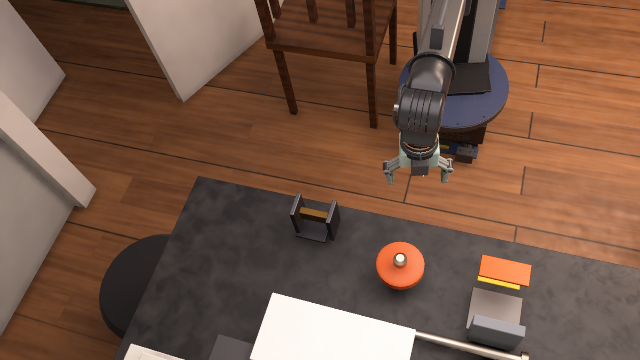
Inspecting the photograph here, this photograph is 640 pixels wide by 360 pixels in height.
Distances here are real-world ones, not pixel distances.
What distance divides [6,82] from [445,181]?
223.0 cm

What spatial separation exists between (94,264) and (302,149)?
3.271 feet

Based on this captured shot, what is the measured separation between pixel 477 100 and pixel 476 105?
25 mm

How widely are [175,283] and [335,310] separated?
1.326 feet

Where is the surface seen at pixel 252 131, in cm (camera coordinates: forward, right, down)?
(250.7, -31.0, -22.3)

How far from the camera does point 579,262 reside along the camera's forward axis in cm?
113.4

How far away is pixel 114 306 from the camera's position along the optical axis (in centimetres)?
167.0

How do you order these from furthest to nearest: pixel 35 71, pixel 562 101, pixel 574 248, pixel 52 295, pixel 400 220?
pixel 35 71 > pixel 562 101 > pixel 52 295 > pixel 574 248 > pixel 400 220

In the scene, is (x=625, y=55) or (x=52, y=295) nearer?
(x=52, y=295)

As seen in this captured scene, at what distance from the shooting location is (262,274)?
120.7cm

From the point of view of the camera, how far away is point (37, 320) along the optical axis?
7.103ft

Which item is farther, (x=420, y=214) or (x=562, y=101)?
(x=562, y=101)

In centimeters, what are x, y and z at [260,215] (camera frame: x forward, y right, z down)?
(128.2, -14.0, 8.3)

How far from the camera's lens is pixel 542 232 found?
6.870 ft

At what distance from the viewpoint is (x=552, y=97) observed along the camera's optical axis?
240.0 cm

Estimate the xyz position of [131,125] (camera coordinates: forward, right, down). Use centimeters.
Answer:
(261.3, -90.2, -26.1)

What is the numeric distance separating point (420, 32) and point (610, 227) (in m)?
1.035

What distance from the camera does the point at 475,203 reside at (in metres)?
2.189

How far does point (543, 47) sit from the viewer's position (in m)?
2.547

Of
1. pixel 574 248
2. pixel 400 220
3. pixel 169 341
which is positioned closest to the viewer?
pixel 169 341

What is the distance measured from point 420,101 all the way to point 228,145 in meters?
1.694

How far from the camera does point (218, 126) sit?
2.546 metres

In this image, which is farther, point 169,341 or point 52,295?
point 52,295
